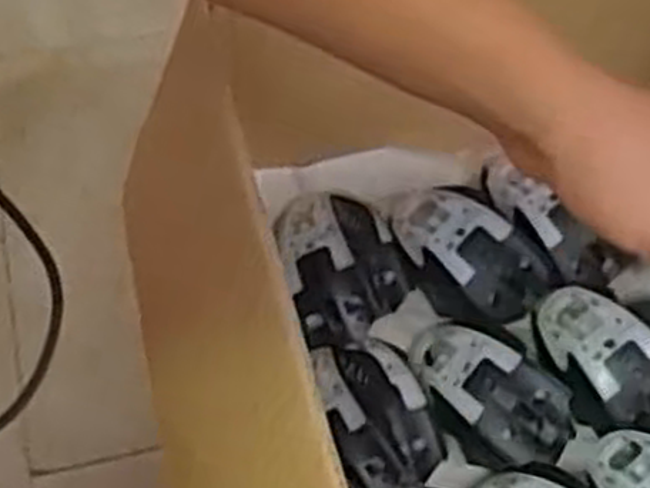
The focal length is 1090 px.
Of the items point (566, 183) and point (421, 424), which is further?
point (421, 424)

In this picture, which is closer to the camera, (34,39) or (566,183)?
(566,183)

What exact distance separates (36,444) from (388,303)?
1.747 feet

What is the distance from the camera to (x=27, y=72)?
141.9cm

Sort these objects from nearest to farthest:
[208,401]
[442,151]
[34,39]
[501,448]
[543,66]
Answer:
[543,66] → [208,401] → [501,448] → [442,151] → [34,39]

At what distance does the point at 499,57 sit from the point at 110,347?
827 millimetres

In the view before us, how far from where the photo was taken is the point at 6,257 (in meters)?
1.26

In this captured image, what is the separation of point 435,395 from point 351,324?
7.2 centimetres

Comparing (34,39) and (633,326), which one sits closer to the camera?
(633,326)

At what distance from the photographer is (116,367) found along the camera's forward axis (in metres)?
1.15

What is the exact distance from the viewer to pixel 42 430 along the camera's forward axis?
3.712 ft

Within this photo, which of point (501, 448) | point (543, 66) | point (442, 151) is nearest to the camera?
point (543, 66)

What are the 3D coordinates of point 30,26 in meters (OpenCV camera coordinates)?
(-0.386, -0.285, 1.448)

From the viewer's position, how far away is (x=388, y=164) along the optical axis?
2.650 feet

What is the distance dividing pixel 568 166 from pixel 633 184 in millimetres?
27

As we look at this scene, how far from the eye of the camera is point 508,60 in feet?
1.35

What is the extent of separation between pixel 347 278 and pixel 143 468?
495 millimetres

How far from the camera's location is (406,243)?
0.75 meters

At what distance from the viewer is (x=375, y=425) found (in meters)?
0.66

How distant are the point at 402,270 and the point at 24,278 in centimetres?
64.1

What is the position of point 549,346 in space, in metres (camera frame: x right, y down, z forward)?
(0.151, 0.068, 0.722)

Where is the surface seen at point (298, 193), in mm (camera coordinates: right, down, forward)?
(-19, -37, 798)

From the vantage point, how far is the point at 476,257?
0.73 metres
